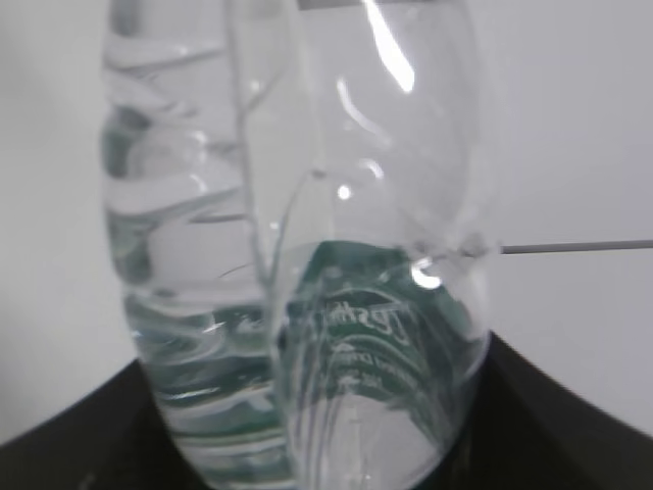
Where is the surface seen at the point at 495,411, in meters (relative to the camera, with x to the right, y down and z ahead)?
(0.027, 0.030, 0.082)

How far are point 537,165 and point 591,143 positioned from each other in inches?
1.19

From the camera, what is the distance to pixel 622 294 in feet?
0.933

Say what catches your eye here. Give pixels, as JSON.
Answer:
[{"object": "ribbed bottle", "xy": [297, 265]}]

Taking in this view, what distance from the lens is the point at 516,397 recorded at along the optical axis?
0.078m

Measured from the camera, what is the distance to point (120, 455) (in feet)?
0.217

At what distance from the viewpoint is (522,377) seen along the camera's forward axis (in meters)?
0.085

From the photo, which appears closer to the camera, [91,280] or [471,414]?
[471,414]

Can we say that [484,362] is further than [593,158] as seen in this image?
No

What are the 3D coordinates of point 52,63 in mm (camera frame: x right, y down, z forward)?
(-141, -83, 257)

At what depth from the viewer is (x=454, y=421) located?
103mm

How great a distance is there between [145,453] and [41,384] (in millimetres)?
188

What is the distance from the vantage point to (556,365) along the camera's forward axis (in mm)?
294

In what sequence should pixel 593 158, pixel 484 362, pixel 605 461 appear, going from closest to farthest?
pixel 605 461, pixel 484 362, pixel 593 158

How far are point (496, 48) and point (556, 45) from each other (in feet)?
0.104

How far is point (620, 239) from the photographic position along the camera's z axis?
28.2 cm

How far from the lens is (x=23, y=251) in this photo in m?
0.225

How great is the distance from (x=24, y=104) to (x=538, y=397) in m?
0.250
